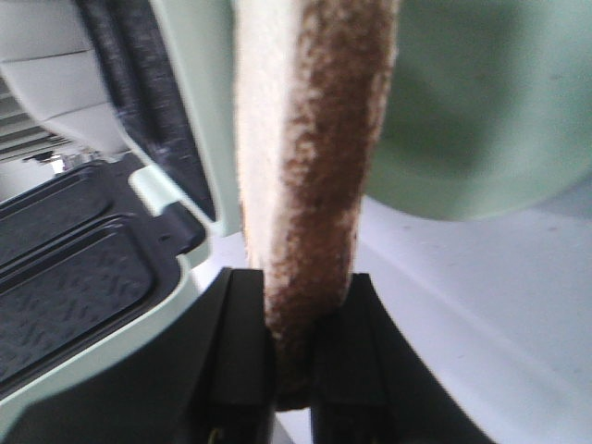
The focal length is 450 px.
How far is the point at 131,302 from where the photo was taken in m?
0.256

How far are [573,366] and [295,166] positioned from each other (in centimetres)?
13.6

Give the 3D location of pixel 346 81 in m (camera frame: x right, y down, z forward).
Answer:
(0.007, -0.018, 0.067)

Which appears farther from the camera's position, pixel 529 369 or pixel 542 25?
pixel 529 369

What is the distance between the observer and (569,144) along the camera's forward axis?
0.367 feet

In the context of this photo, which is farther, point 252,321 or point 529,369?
point 529,369

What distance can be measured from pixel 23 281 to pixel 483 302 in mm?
284

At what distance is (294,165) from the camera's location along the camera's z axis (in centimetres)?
7.3

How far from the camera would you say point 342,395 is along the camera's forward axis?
73 millimetres

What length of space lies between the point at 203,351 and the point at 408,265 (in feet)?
0.497

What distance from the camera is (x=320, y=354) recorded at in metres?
0.082

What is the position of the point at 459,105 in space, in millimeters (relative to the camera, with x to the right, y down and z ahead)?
(51, -30, 144)

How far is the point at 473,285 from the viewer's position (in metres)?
0.180

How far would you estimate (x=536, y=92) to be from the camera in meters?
0.120

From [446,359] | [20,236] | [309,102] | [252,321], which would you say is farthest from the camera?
[20,236]

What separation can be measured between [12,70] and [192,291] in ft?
3.586

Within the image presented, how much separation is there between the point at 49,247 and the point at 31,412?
300 mm

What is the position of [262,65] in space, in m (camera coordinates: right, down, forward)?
(-0.009, -0.035, 0.117)

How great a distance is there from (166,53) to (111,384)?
6.84 inches

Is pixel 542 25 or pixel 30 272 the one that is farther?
pixel 30 272

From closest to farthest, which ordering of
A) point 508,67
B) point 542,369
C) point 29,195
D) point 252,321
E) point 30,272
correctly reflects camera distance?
point 252,321 < point 508,67 < point 542,369 < point 30,272 < point 29,195

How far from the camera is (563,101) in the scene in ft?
0.376

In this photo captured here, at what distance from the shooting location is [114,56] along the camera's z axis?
32.4 cm
